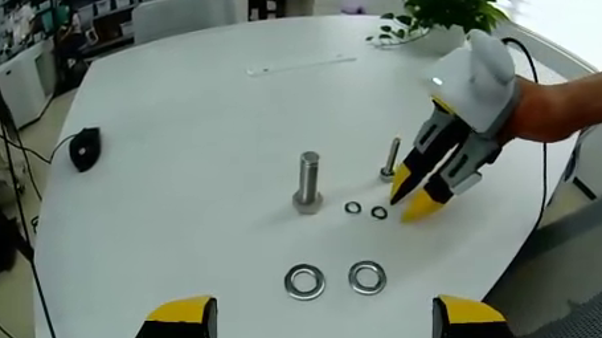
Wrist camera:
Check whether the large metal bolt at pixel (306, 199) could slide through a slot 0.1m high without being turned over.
Yep

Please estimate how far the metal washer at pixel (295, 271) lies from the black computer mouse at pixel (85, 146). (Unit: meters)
0.374m

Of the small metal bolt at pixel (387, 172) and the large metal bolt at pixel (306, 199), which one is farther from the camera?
The small metal bolt

